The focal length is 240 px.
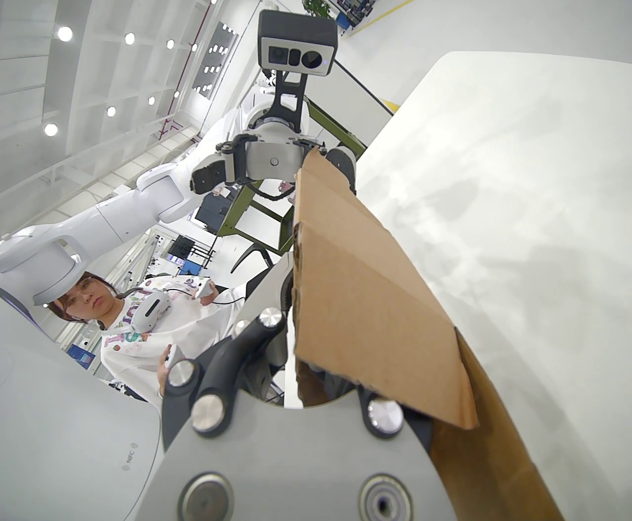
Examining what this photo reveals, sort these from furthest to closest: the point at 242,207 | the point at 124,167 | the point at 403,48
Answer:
the point at 124,167, the point at 403,48, the point at 242,207

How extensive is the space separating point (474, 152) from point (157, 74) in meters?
6.802

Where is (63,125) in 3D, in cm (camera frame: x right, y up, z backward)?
(-412.7, 199.2, -350.3)

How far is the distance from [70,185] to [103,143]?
3.492 ft

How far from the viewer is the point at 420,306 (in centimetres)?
9.2

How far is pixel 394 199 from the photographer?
386 millimetres

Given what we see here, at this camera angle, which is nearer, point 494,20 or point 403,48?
point 494,20

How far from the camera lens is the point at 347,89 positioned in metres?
1.167

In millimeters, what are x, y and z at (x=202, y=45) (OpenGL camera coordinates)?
(-2507, 4548, -5052)

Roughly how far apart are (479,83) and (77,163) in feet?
19.861

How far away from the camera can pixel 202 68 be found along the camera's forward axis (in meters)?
5.231

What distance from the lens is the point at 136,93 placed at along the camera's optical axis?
4536mm

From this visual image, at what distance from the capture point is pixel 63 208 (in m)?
3.858

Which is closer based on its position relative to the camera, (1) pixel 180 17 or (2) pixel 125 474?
(2) pixel 125 474

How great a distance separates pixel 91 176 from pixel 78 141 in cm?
69.9

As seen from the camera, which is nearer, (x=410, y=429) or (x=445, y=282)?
(x=410, y=429)

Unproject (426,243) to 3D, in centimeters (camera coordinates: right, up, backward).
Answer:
(14.4, 0.3, -29.5)

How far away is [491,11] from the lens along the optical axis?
3.492ft

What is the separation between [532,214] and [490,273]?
0.065 meters

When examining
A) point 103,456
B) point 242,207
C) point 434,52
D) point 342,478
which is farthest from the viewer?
point 434,52

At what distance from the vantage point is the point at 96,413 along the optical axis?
0.328 meters

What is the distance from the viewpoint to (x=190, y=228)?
482.6 cm

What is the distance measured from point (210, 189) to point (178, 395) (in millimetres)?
167
